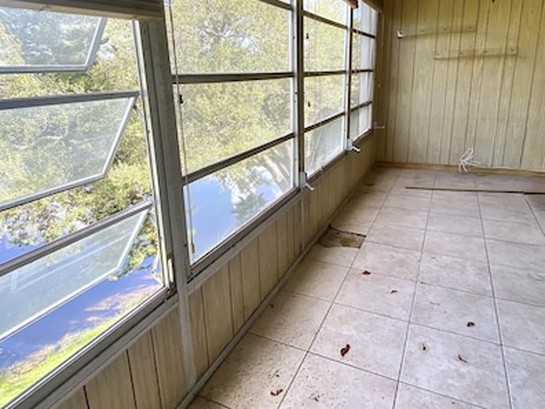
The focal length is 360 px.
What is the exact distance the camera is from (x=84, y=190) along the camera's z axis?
1078 mm

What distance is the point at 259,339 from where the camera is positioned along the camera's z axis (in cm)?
199

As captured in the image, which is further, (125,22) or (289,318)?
(289,318)

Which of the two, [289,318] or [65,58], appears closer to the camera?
[65,58]

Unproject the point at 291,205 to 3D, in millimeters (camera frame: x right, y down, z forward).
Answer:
(120, -8, 2386)

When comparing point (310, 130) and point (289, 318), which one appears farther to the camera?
point (310, 130)

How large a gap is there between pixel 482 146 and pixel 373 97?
1.49m

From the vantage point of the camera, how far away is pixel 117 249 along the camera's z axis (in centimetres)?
124

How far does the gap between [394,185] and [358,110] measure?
0.97 metres

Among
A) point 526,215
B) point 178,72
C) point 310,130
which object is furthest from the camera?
point 526,215

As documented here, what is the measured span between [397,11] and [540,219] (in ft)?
9.76

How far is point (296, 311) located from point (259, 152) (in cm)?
95

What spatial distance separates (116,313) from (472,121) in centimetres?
468

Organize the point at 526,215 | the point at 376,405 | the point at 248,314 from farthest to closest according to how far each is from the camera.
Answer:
1. the point at 526,215
2. the point at 248,314
3. the point at 376,405

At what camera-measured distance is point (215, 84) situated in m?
1.53

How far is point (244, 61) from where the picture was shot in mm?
1714

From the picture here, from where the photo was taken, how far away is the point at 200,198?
1542 mm

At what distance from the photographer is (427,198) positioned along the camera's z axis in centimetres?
382

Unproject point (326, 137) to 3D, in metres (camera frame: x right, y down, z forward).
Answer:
(0.47, -0.61, 3.12)

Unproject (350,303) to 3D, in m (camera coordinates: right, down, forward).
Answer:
(0.46, 0.57, 2.24)

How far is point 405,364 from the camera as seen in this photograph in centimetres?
181

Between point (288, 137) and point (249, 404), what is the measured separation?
143 centimetres

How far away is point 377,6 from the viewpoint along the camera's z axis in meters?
3.81
